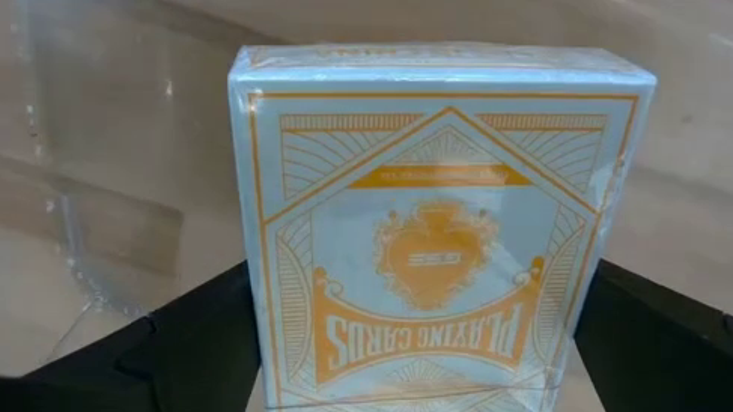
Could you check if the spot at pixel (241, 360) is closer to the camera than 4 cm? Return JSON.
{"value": false}
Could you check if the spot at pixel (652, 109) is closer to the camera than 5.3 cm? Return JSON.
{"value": false}
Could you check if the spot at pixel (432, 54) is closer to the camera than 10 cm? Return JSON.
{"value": true}
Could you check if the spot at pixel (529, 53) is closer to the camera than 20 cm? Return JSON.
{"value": true}
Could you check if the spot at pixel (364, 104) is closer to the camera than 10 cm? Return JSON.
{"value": true}
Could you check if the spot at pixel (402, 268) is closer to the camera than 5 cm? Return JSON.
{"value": false}
